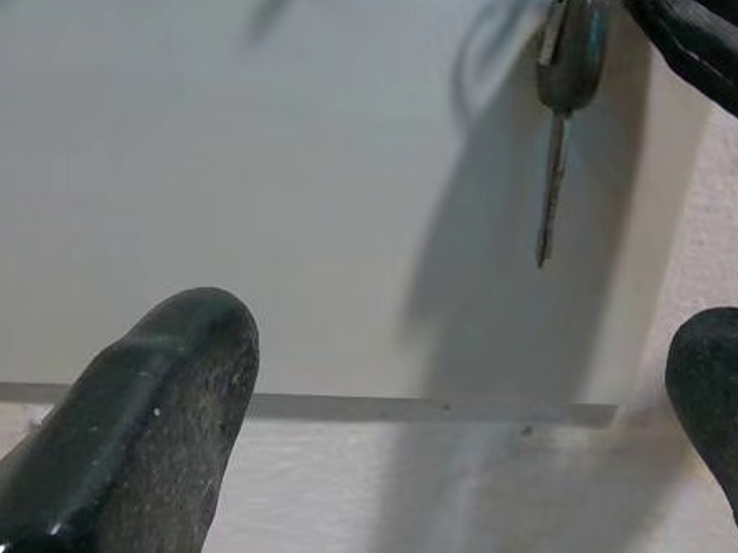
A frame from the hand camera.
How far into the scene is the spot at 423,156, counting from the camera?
Roughly 20.2 centimetres from the viewpoint.
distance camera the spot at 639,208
21.5 centimetres, roughly.
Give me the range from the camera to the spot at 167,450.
It's about 7.0 centimetres away.
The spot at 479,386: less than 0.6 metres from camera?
Yes
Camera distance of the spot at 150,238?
It's roughly 20.4 centimetres from the lens.
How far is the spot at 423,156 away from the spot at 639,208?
Straight line: 7.5 centimetres.
